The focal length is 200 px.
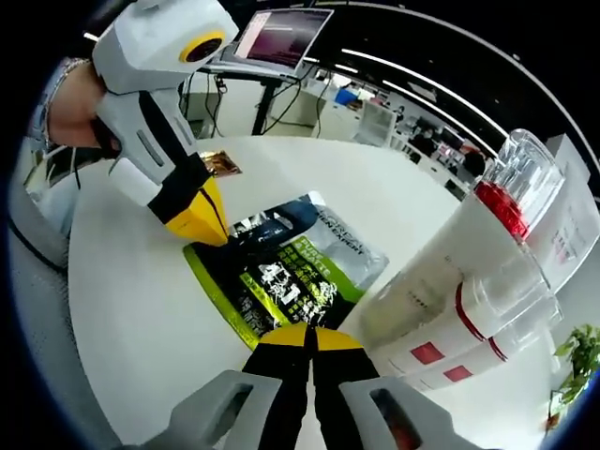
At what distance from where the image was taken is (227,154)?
9.66 inches

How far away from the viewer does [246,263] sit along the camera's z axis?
13.7 cm

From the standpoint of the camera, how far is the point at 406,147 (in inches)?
82.00

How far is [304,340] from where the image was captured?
0.278 feet

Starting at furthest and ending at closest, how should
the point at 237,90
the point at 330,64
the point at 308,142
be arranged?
the point at 330,64
the point at 237,90
the point at 308,142

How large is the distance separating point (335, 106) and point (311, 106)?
27.51 inches

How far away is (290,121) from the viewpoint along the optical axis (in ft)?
9.39

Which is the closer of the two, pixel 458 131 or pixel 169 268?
pixel 169 268

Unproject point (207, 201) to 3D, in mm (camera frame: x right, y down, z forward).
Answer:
(-74, -23, 124)

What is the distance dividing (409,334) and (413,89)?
17.232 ft

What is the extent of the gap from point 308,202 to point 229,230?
9.9 cm

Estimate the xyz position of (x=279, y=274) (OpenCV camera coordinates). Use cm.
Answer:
(-2.4, 2.9, 14.1)

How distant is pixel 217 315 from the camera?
10.4cm

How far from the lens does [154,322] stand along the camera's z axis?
0.08 metres

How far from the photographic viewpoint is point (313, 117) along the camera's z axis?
116.12 inches

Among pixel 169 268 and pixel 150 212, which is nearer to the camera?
pixel 169 268

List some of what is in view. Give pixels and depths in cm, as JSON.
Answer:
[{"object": "bottles", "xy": [459, 281], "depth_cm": 7.9}, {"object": "sachet", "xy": [281, 272], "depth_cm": 14.2}]

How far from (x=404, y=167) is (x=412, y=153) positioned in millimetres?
1879
